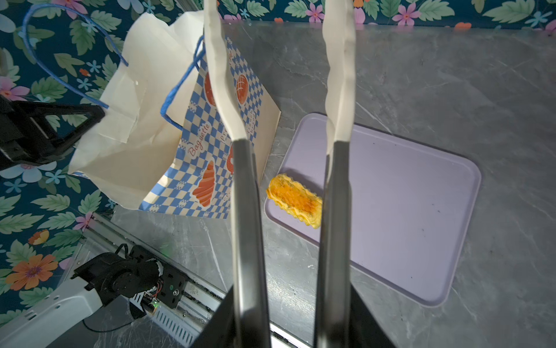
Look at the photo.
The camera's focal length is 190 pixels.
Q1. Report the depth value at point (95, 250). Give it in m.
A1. About 0.571 meters.

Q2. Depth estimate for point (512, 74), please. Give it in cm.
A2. About 40.3 centimeters.

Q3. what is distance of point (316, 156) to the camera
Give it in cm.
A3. About 46.7 centimeters.

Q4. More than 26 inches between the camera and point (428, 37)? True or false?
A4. False.

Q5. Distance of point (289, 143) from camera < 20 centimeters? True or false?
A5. False.

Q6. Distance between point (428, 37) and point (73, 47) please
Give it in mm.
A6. About 894 millimeters.

